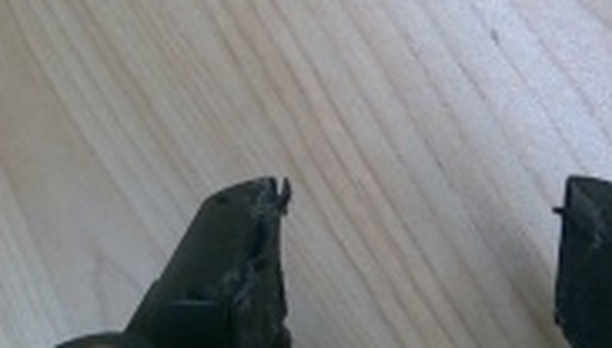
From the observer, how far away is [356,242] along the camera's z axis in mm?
143

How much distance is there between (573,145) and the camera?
0.135 metres

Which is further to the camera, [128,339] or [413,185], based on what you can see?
[413,185]

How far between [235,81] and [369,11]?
0.106 feet

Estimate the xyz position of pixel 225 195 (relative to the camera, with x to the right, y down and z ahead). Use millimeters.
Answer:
(-11, 3, 101)

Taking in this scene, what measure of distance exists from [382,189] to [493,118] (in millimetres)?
26

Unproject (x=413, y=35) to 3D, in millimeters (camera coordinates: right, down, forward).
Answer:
(22, -29, 150)

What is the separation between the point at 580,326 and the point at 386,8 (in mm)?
84

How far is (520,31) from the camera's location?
5.63 inches

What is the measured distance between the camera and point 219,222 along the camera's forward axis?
91 mm

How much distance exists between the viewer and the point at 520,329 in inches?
5.13

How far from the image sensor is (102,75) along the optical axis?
0.171m

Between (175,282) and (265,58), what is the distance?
0.090 metres

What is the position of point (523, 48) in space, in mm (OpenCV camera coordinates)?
(43, -25, 142)

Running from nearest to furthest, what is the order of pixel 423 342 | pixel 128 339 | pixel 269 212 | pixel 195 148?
pixel 128 339
pixel 269 212
pixel 423 342
pixel 195 148

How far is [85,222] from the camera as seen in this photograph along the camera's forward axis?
163 mm

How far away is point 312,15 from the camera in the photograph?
0.517ft

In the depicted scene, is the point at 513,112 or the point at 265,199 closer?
the point at 265,199

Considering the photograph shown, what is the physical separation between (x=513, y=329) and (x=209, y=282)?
7.5 cm

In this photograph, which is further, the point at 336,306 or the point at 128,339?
the point at 336,306

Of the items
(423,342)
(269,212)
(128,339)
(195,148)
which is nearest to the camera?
(128,339)

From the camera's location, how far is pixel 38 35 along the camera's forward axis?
17.9 centimetres
